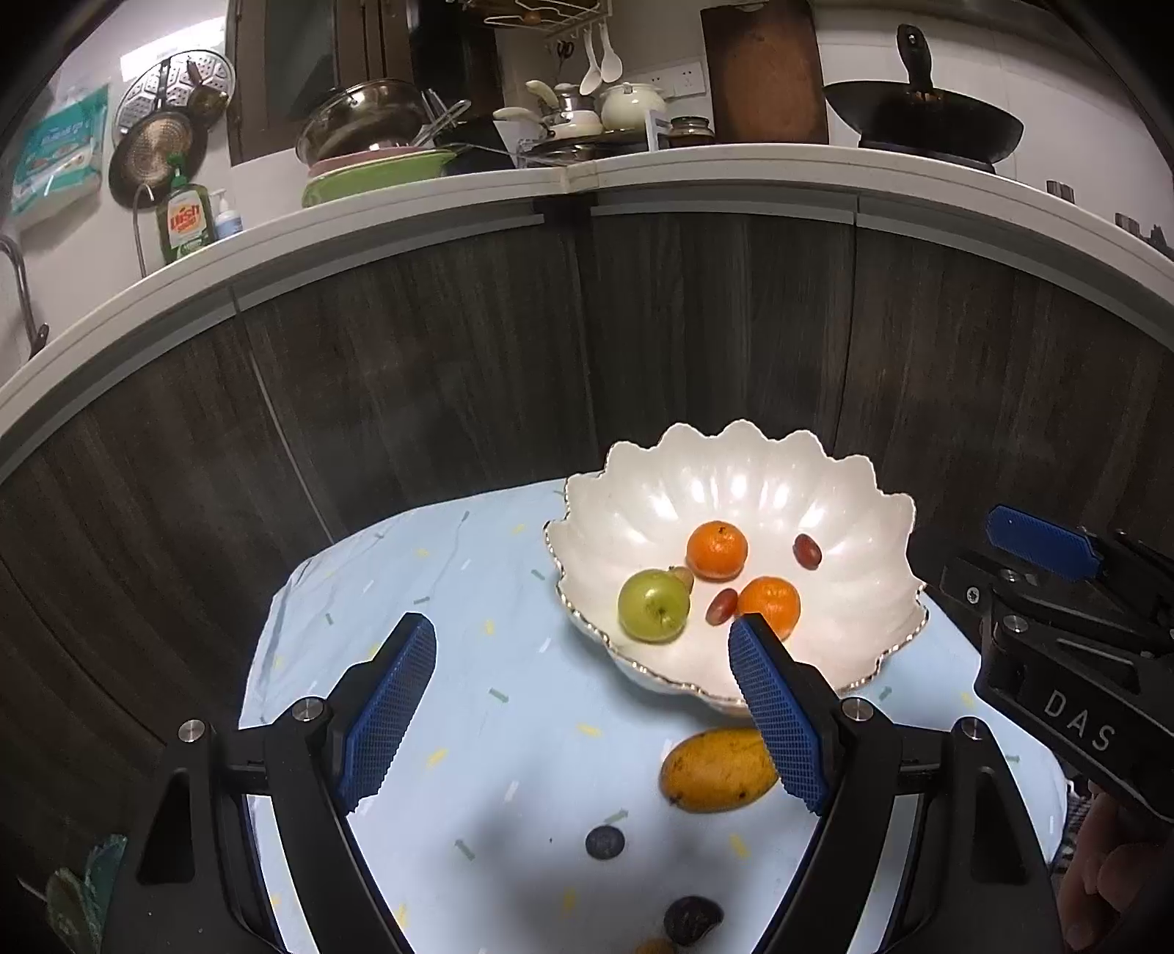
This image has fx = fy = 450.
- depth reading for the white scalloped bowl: 391 mm
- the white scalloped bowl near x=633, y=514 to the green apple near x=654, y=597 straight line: 119 mm
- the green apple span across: 47 mm
